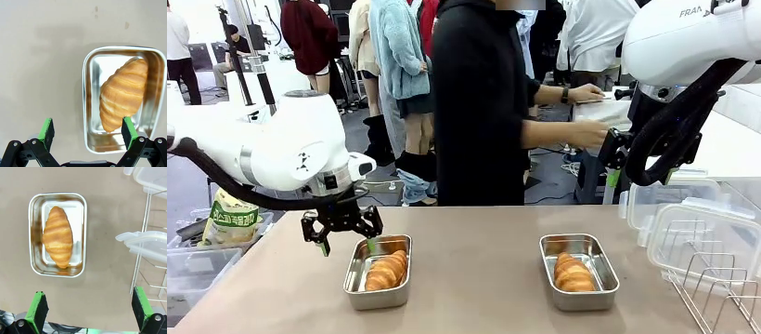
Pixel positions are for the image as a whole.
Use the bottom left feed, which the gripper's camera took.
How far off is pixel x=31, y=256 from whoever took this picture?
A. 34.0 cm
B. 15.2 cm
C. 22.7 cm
A. 34.0 cm
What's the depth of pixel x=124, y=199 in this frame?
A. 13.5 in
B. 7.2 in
A. 13.5 in
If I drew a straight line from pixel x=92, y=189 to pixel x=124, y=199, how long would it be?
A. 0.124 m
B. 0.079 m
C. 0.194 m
B. 0.079 m
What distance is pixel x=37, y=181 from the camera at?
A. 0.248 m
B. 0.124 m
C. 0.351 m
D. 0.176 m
C. 0.351 m
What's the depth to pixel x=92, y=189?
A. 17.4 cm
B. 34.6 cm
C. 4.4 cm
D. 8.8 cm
B. 34.6 cm
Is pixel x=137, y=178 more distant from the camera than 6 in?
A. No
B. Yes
B. Yes
